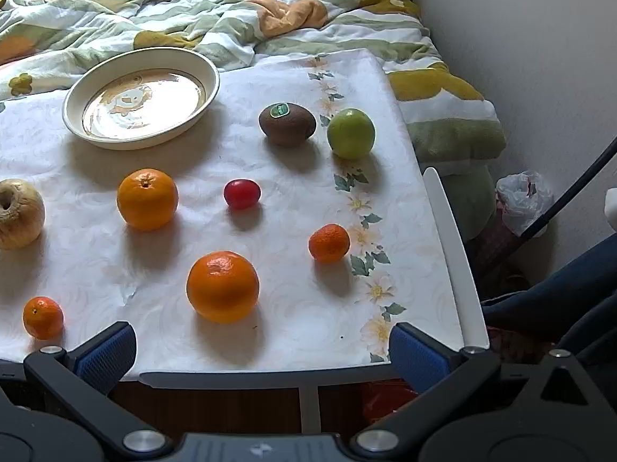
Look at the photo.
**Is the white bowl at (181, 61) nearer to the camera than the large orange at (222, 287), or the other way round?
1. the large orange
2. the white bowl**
1

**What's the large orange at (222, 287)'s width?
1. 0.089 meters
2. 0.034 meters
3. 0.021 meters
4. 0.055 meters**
4

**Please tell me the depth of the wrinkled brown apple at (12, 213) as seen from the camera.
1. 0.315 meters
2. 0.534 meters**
1

